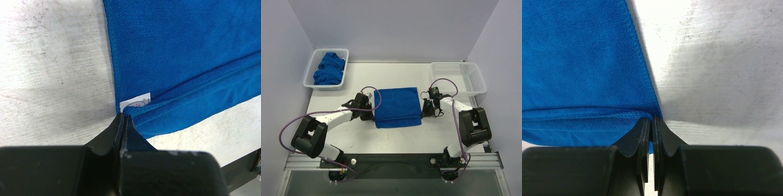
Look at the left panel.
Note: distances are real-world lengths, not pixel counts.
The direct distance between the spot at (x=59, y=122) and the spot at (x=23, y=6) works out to 9.3 cm.
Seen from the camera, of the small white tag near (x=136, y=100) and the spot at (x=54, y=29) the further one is the small white tag near (x=136, y=100).
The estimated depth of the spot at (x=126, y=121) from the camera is 11.9 cm.
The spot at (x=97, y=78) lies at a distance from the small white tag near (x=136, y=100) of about 4.6 cm.
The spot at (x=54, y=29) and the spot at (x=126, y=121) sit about 8.4 cm from each other.
